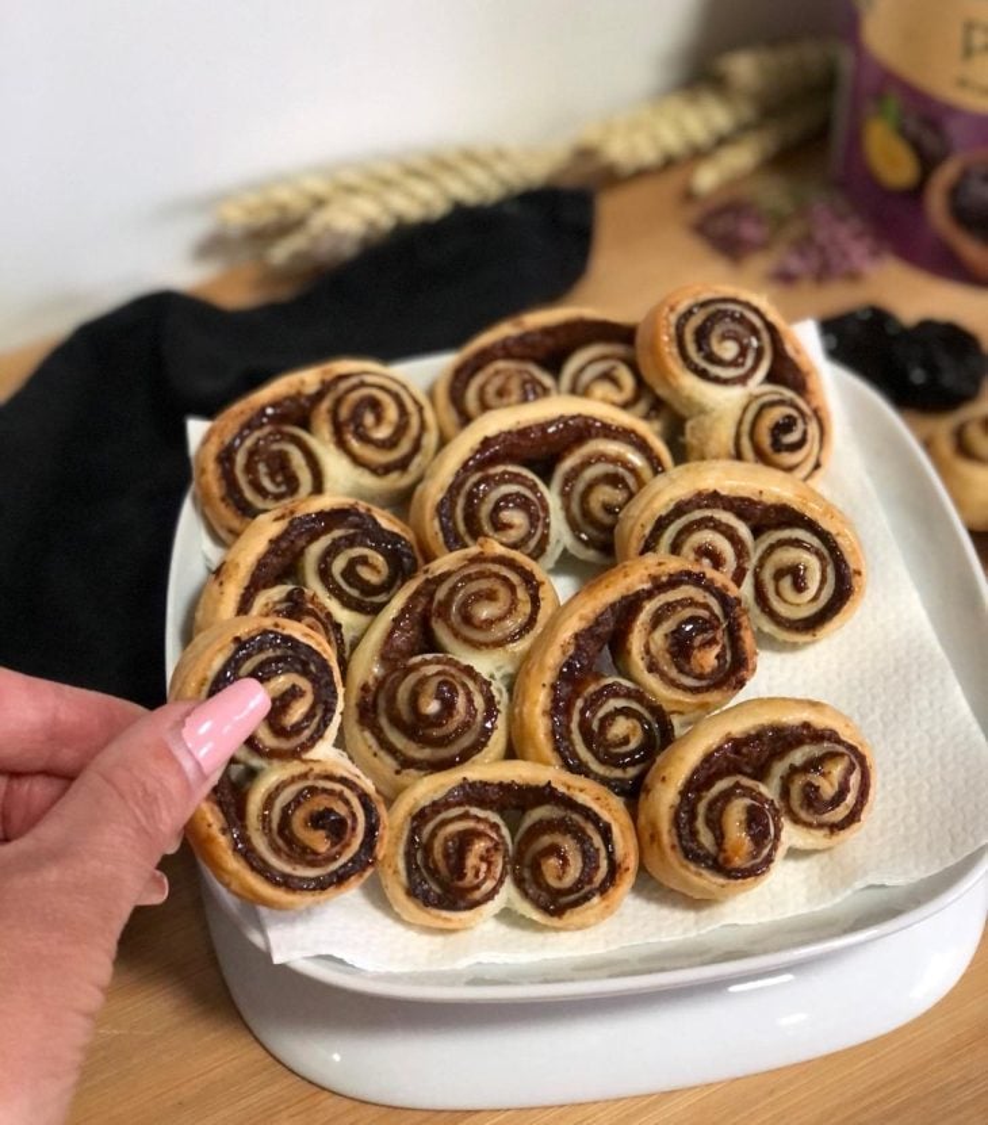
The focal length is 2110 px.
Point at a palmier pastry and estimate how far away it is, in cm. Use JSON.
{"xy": [280, 772], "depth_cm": 49.6}
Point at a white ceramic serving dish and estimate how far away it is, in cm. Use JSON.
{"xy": [661, 974], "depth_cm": 48.1}
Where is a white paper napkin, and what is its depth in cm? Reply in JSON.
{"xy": [827, 669], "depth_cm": 54.7}
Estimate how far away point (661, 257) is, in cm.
73.5
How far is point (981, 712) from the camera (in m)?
0.533
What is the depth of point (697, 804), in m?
0.500
